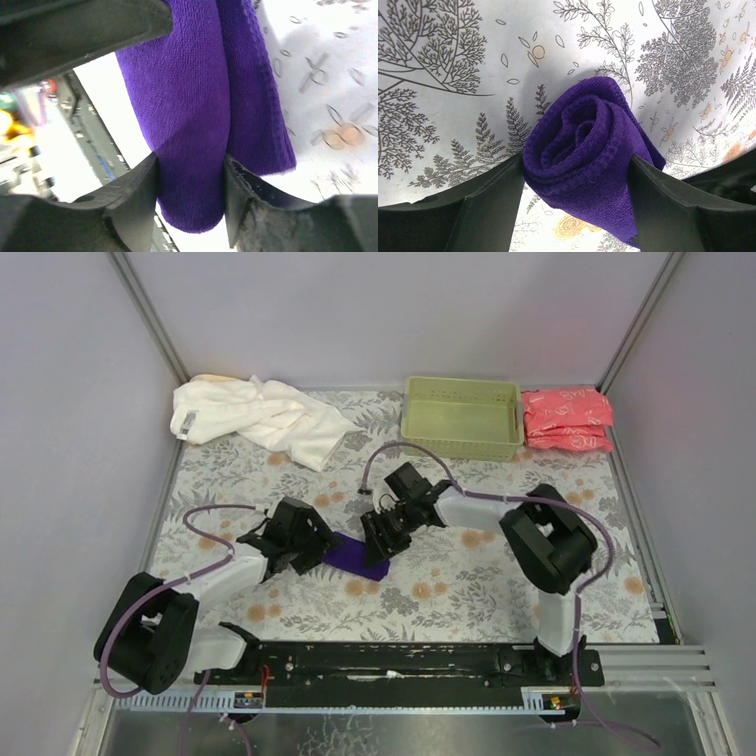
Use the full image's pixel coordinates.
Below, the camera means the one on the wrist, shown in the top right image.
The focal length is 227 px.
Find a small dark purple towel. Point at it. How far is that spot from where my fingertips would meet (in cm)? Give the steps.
Where the fingertips would meet: pixel (575, 157), depth ≈ 14.9 cm
Small dark purple towel: pixel (581, 139), depth ≈ 13.1 cm
Ahead = object depth − fingertip depth = 13.1 − 14.9 = -1.8 cm
Right of the fingertips ≈ 0.4 cm
Down from the fingertips ≈ -1.3 cm
Straight-line distance = √(ahead² + right² + down²) = √((-1.8)² + 0.4² + (-1.3)²) = 2.3 cm
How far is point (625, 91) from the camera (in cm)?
17.3
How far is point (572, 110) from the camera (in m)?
0.14
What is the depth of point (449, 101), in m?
0.11
